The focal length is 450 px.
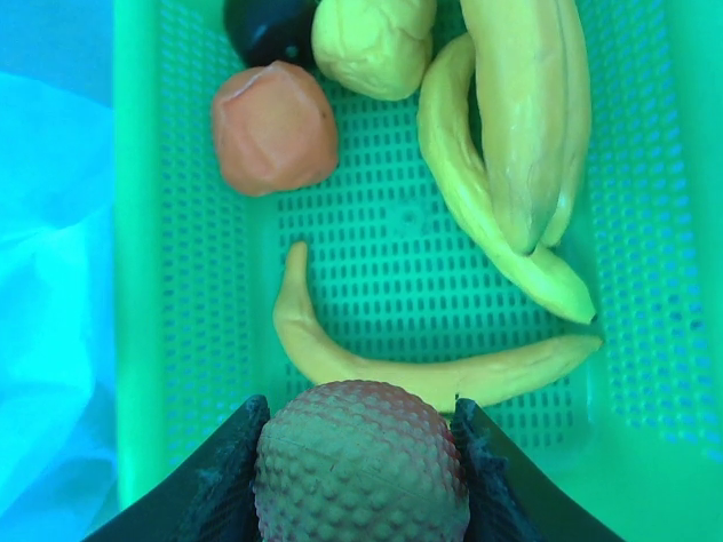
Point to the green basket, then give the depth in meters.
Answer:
(136,283), 0.206 meters

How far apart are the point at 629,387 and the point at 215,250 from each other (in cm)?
23.1

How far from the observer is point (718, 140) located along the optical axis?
6.70 inches

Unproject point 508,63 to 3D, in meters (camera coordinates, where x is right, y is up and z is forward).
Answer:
(0.060, 0.085, 0.184)

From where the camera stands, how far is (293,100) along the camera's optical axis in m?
0.234

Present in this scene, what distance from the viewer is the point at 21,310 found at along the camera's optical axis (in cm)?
18.1

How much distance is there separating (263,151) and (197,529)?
20.4 centimetres

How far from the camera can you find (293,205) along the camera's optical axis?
29.3 cm

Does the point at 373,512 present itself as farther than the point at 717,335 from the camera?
No

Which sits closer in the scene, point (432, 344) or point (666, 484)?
point (666, 484)

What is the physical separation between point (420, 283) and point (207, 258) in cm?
12.5

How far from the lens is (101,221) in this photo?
0.662 feet

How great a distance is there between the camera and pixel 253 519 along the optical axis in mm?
83

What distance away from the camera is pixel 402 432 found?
0.251 feet

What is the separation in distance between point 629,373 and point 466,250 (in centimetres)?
10.7

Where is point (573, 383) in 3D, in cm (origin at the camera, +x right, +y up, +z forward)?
(12.0, -6.4, 25.6)

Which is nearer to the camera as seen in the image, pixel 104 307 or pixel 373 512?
pixel 373 512

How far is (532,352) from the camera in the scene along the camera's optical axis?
236 millimetres

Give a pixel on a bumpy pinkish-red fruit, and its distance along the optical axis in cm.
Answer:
[360,478], 7.1 cm
